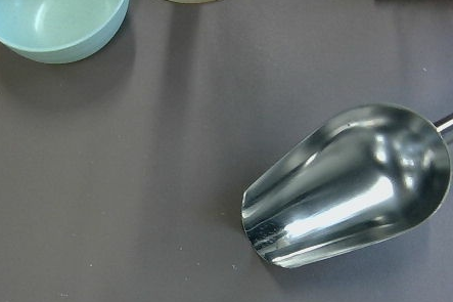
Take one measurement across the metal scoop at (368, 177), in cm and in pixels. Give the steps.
True span ≈ 9.8 cm
Endpoints: (347, 111), (388, 238)
Span in the image = √((388 - 347)² + (238 - 111)²) = 133 px
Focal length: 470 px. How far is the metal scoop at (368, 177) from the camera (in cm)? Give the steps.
Distance = focal length · true span / span in the image = 470 · 9.8 / 133 = 34.6 cm
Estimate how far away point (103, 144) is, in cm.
41.2
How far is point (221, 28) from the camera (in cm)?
42.3
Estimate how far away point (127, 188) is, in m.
0.400
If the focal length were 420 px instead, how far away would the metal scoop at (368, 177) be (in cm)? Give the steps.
Distance = focal length · true span / span in the image = 420 · 9.8 / 133 = 30.9 cm
